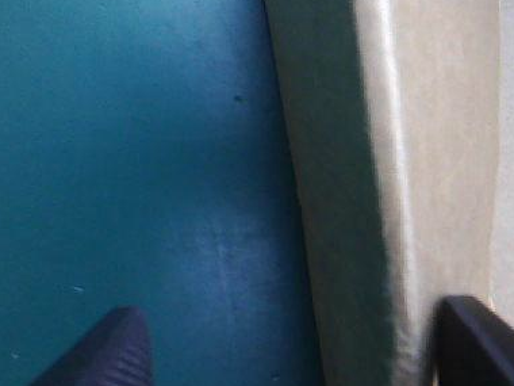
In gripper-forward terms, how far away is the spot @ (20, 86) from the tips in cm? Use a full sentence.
The approach-axis offset between the TCP and the spot @ (20, 86) is 8.4 cm.
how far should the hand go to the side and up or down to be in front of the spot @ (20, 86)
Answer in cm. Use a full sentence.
Lining up the fingers on the spot @ (20, 86) means moving them 7.5 cm left and 2.8 cm up.
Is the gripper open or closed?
The gripper is open, with its two dark fingertips apart.
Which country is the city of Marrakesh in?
Morocco
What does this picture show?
A close-up of a dark teal surface beside a raised tan edge, with two blurry dark gripper fingertips at the bottom of the view.
